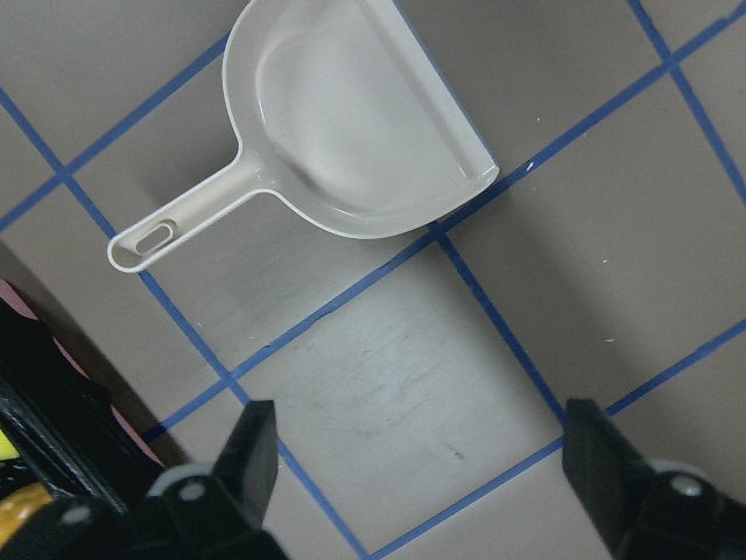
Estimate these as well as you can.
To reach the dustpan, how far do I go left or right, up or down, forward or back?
left: 0.046 m / up: 0.101 m / forward: 0.335 m

